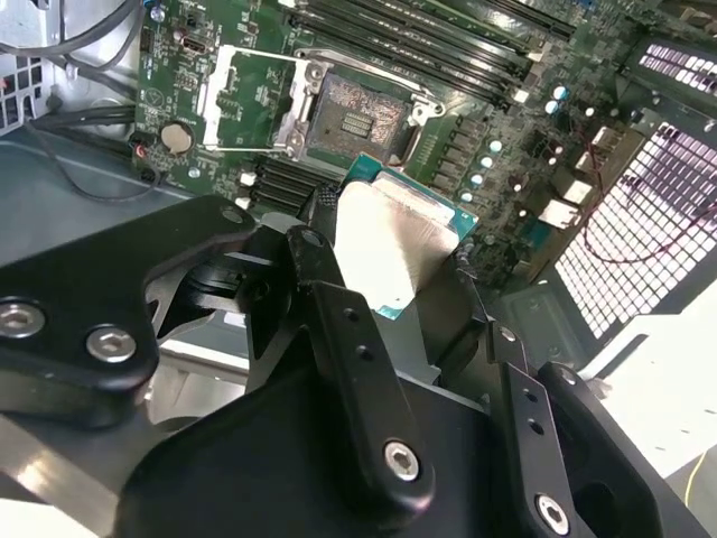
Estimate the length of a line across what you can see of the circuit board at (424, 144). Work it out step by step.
Physical size ≈ 30.1 cm
Opposite edges: (134, 144), (584, 144)
Apparent size = 584 − 134 = 450 px
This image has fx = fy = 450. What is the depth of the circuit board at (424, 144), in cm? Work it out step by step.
Depth = focal length × physical size / apparent size = 450 × 30.1 / 450 = 30.1 cm
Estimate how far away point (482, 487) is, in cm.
7.2
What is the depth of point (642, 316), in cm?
21.5
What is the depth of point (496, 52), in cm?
26.8
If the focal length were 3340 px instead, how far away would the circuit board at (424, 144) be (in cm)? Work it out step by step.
Depth = focal length × physical size / apparent size = 3340 × 30.1 / 450 = 223.4 cm
